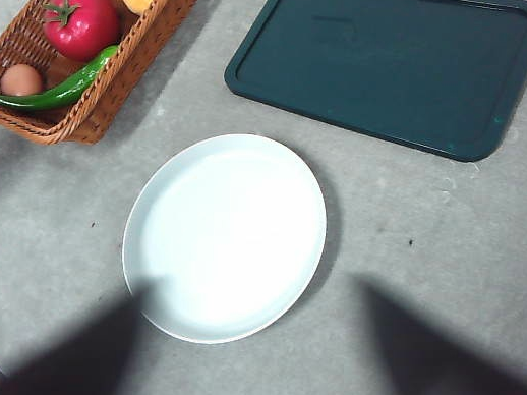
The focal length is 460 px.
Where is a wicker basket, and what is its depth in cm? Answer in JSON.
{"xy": [160, 22], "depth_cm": 50.9}
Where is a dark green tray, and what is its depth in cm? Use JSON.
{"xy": [394, 57], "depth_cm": 43.3}
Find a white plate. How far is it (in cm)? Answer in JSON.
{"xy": [227, 234], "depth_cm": 40.6}
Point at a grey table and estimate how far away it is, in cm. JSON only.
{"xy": [450, 241], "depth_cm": 34.9}
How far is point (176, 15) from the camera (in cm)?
53.5
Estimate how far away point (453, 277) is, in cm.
33.8
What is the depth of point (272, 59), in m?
0.48
